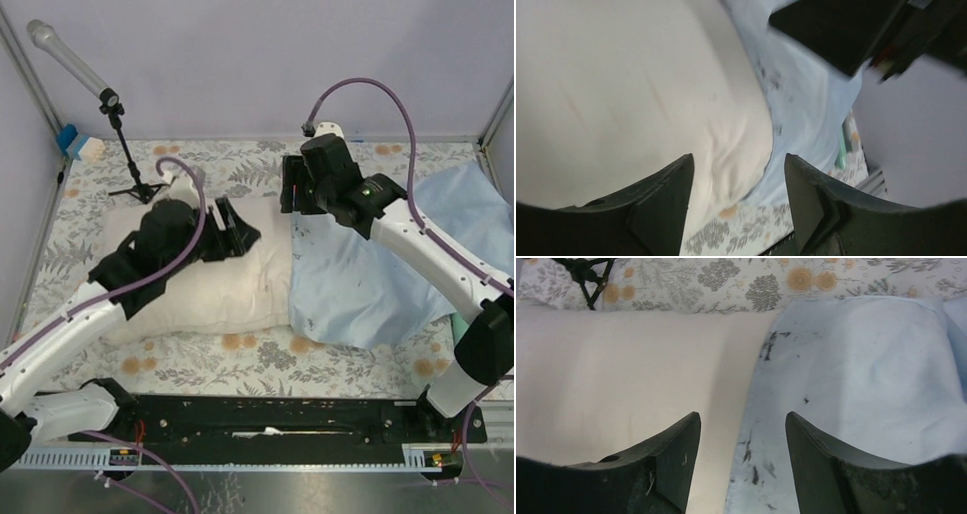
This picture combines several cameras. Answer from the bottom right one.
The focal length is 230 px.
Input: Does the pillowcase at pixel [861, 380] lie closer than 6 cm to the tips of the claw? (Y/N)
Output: N.
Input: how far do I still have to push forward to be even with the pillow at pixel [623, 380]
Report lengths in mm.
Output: Around 80 mm.
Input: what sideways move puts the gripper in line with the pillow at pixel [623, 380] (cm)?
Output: Left by 12.6 cm.
